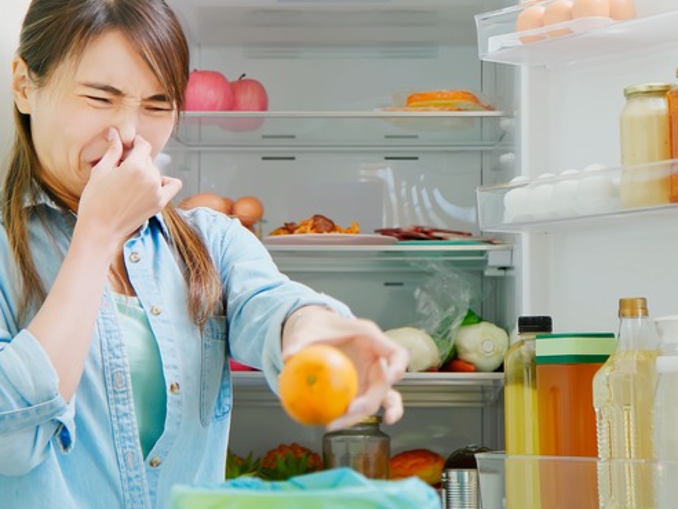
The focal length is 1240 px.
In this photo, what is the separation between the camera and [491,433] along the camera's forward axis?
264 centimetres

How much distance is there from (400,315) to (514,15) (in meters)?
0.96

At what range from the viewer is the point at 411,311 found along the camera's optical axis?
8.78 ft

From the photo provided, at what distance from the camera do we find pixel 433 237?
2.54 m

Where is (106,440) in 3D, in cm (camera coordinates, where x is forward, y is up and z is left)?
(117, -18, 22)

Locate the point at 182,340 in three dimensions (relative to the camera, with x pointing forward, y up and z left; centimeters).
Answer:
(123, -9, 16)

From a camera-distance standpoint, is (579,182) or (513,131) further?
(513,131)

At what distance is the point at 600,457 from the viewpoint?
162 cm

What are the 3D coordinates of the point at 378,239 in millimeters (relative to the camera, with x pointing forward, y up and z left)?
(2505, 31, -79)

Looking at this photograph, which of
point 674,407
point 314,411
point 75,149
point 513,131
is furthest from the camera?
point 513,131

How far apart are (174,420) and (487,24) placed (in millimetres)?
934

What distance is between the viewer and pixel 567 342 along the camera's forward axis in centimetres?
170

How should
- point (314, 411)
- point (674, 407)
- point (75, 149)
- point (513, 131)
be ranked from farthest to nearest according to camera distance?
point (513, 131) → point (674, 407) → point (75, 149) → point (314, 411)

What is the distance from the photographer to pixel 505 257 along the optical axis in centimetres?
244

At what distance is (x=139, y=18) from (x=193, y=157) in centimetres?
149

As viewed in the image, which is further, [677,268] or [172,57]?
[677,268]

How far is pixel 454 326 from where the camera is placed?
2.51m

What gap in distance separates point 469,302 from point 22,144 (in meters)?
1.44

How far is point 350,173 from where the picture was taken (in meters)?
2.71

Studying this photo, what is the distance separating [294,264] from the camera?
263cm

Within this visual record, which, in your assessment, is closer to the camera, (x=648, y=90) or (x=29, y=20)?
(x=29, y=20)

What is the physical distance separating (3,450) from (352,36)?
5.97 ft

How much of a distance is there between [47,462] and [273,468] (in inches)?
56.2
